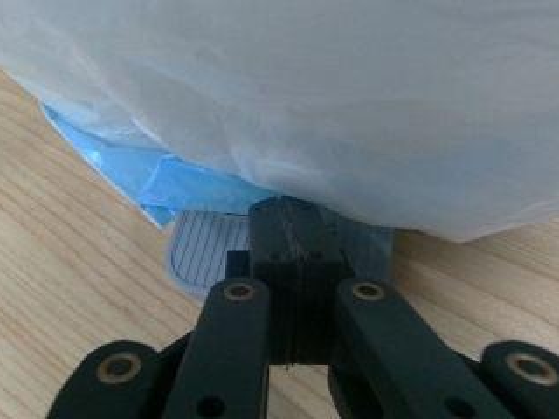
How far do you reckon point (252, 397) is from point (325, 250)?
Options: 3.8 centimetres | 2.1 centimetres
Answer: 3.8 centimetres
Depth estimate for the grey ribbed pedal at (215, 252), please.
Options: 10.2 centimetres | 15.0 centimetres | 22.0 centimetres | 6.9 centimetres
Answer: 10.2 centimetres
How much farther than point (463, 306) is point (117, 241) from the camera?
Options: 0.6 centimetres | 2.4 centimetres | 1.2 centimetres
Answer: 2.4 centimetres
